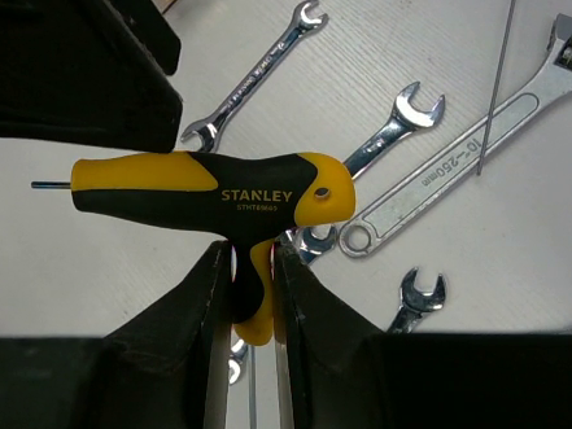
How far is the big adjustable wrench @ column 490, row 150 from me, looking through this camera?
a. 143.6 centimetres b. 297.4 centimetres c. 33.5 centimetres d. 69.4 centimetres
c
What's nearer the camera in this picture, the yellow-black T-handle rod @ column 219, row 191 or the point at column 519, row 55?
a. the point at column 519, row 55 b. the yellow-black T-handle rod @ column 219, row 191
b
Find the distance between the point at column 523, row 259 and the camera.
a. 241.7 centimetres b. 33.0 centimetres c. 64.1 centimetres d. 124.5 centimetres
b
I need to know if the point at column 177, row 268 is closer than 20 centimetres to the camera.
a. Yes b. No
b
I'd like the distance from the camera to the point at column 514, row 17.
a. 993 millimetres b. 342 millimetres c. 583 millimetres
b
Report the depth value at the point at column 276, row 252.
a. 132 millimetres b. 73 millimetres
a
